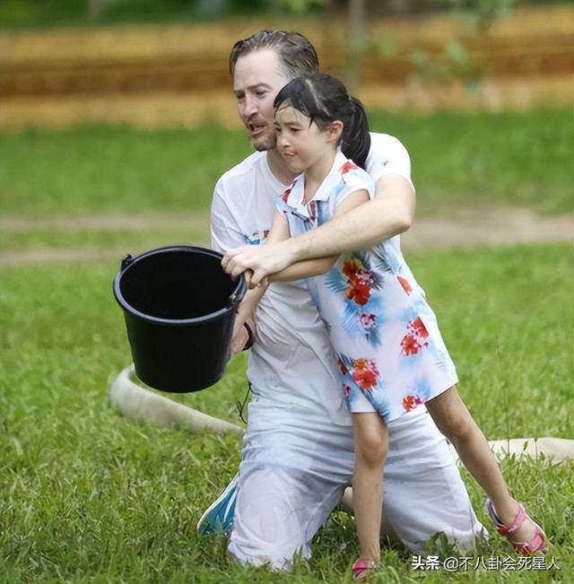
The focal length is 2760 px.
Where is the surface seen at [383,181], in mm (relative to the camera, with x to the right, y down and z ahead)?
(233, -266, 6656)

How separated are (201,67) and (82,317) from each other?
15.5m

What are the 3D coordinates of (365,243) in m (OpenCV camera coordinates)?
(0.18, -0.11, 6.39)

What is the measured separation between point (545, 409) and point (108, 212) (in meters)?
12.1

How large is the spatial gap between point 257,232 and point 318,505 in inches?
28.9

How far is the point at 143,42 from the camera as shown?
2942 centimetres

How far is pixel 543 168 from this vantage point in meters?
22.6

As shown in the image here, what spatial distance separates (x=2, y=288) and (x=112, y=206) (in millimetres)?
6638

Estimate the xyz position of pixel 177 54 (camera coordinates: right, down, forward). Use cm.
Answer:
(-116, -250, 2903)

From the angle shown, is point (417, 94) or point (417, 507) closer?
point (417, 507)

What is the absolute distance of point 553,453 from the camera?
8805mm

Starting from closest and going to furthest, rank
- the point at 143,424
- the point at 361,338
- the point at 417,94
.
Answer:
the point at 361,338
the point at 143,424
the point at 417,94

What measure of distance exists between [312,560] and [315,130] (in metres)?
1.29

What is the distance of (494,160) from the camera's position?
2330cm

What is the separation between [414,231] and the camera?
65.9ft

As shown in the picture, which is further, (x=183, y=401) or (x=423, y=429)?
(x=183, y=401)

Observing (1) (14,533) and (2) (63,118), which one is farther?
(2) (63,118)

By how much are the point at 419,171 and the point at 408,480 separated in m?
15.8

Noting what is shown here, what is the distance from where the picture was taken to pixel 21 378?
37.6ft

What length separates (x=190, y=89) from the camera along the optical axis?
29.3 meters

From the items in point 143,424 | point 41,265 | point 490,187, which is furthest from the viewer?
point 490,187

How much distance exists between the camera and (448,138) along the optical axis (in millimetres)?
24703

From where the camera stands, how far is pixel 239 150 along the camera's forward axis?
83.1ft
